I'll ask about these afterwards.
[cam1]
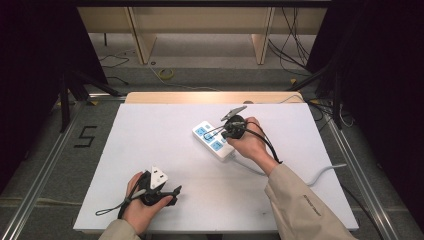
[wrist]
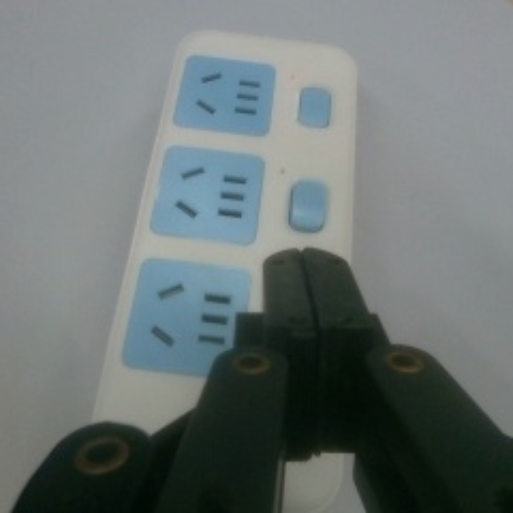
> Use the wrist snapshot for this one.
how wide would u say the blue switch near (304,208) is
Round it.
Best guess: 1cm.
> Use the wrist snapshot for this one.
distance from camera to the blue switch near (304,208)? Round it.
It's roughly 16cm from the lens.
